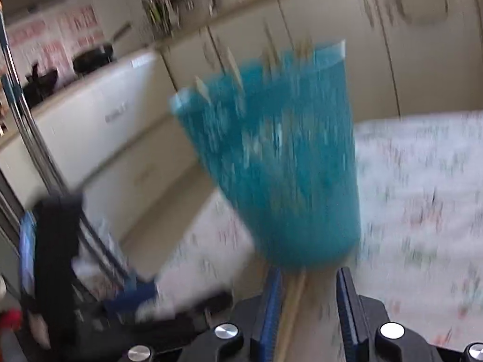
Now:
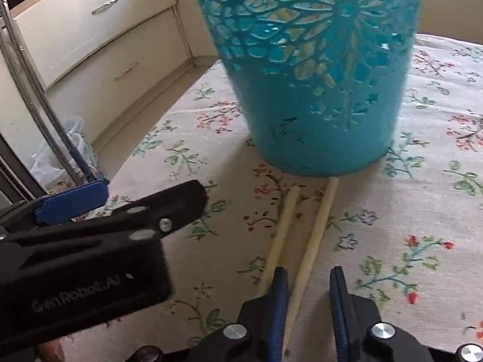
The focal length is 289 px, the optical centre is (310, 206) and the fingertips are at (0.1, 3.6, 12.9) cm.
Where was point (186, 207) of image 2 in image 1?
[217, 300]
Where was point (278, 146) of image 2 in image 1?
[273, 251]
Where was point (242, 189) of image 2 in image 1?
[255, 287]
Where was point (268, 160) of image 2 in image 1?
[269, 261]
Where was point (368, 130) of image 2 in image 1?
[336, 230]
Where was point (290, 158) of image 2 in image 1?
[283, 262]
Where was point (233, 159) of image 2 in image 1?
[247, 266]
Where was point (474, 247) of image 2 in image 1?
[419, 304]
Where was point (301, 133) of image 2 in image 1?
[287, 240]
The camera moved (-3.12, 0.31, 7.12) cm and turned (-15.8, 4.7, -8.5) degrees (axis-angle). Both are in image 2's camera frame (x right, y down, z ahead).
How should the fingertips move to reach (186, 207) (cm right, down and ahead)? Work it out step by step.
Same point in image 1: (217, 300)
Lens distortion: too large to triangulate
Depth ≈ 11.4 cm
Right of the camera ≈ -5.2 cm
Down from the camera ≈ 0.0 cm
Offset = (right, down, depth) - fingertips = (-5.2, 0.0, 11.4) - (0.1, 3.6, 12.9) = (-5.3, -3.6, -1.5) cm
Would closing now pinch that exact spot? no
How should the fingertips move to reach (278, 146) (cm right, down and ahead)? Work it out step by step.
Same point in image 1: (273, 251)
Lens distortion: small
Without the rotation = (273, 251) rotated by (15.8, -4.7, 8.5) degrees = (248, 163)
Shift in x = 248 - 278 = -30 px
Pixels from centre = 248 - 310 = -62 px
Depth = (focal length * move right - pixels from centre * move ahead) / shift = (289 * (-3.12) - (-62) * 7.12) / (-30) = (-901.68 - (-441.44)) / (-30) = -460.24 / (-30) = 15.3 cm
Right of the camera = (x - centre x) * depth / focal length = (278 - 310) * 15.3 / 289 = -1.7 cm
Down from the camera = (y - centre y) * depth / focal length = (146 - 206) * 15.3 / 289 = -3.2 cm
Offset = (right, down, depth) - fingertips = (-1.7, -3.2, 15.3) - (0.1, 3.6, 12.9) = (-1.8, -6.8, 2.4) cm
Would closing now pinch that exact spot? no
